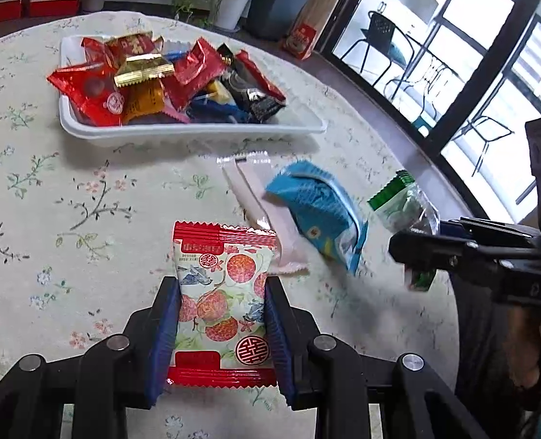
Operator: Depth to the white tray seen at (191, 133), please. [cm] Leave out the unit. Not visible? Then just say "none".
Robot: 22.8
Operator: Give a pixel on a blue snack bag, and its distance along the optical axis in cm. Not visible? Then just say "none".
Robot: (319, 210), 23.3 cm
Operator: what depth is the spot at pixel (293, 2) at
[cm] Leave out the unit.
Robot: 188.8
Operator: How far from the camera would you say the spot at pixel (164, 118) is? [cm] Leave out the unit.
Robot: 25.7
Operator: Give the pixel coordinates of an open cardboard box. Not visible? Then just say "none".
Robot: none
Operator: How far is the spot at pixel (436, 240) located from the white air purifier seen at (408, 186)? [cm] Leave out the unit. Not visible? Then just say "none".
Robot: none
